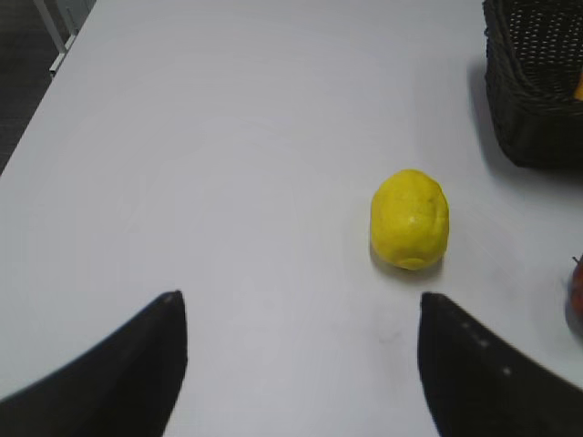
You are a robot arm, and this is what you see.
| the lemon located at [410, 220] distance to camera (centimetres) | 33.8 |
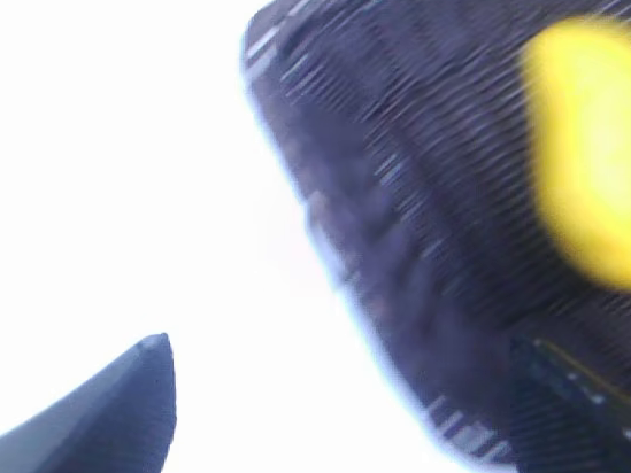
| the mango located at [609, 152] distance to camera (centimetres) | 21.8 |
